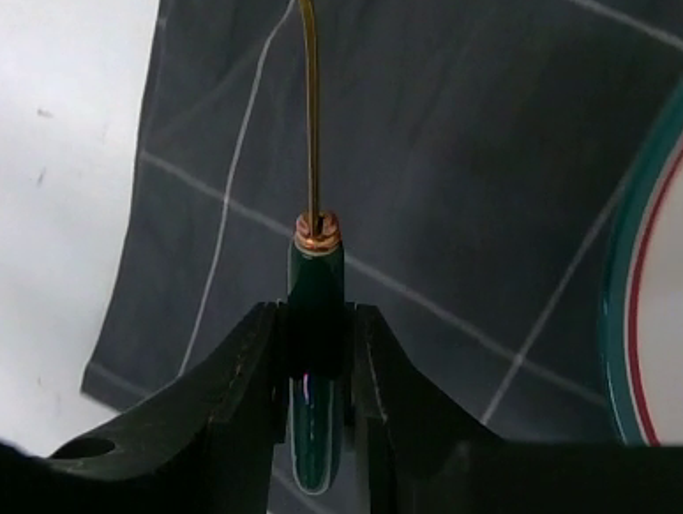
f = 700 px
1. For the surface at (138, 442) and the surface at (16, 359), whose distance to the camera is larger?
I think the surface at (16, 359).
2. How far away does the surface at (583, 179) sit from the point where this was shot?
Approximately 16.5 centimetres.
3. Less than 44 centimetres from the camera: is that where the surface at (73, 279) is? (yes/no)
yes
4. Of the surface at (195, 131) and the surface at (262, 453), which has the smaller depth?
The surface at (262, 453), by the look of it.
